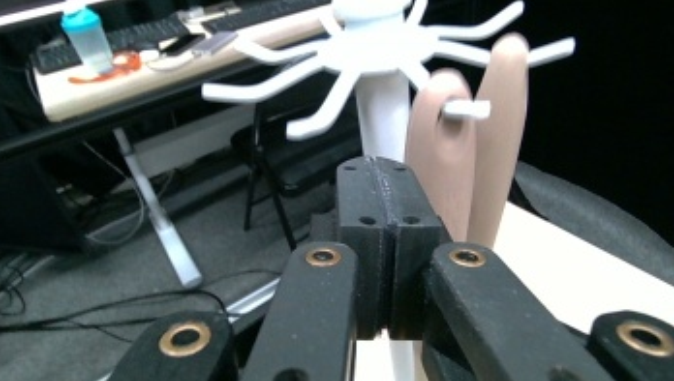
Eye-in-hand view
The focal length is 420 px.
Nearer to camera: point 68,124, or point 99,194?
point 68,124
distance camera point 138,219
Answer in feet.
5.9
Point 229,29 — depth? Answer in feet.
4.3
Estimate the true distance between point 545,180 and point 138,219. Answer in feet.
5.5
I need to know: is point 545,180 nearer the camera than point 314,335 is?
No.
Estimate the true distance between point 314,335 and point 229,29. Answer in feet.
4.6
Taking depth into account, what's the distance between point 200,2 and point 99,194? Answer in feet.
3.2
